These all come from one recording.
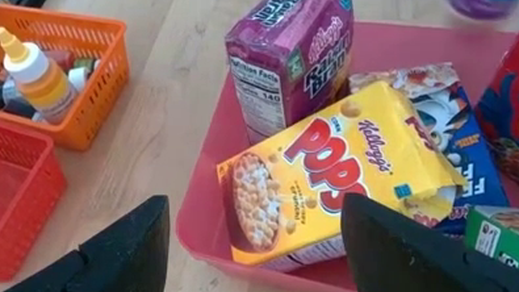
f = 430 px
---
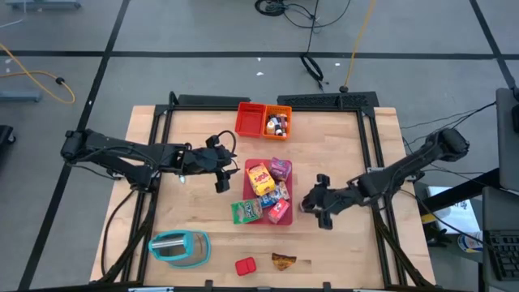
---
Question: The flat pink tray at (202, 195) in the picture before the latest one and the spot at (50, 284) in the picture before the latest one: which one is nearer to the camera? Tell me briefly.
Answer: The spot at (50, 284) in the picture before the latest one is closest.

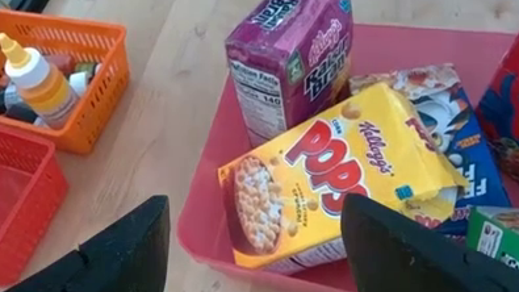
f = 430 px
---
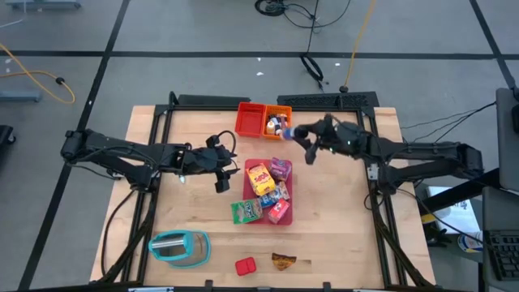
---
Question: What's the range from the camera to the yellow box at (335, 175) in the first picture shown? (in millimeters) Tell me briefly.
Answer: Depth: 240 mm.

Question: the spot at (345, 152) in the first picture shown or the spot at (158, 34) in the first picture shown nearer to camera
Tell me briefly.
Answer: The nearer one is the spot at (345, 152) in the first picture shown.

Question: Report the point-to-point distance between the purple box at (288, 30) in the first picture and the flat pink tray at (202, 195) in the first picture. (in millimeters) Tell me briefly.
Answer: It comes to 114 mm.

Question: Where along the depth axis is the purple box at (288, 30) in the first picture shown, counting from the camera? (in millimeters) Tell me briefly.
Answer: The depth is 232 mm.

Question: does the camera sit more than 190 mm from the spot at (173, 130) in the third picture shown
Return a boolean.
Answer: true

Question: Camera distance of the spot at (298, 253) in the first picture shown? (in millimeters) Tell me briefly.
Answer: Close to 243 mm.

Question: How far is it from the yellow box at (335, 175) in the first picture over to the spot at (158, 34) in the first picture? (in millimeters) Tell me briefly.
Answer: About 258 mm, straight-line.

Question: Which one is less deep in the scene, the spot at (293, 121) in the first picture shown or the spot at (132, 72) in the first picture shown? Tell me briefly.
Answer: The spot at (293, 121) in the first picture shown is nearer the lens.

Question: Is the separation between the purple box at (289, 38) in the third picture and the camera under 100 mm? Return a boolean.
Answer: false

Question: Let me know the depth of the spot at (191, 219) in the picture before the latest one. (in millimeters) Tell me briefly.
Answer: It's roughly 256 mm from the lens.

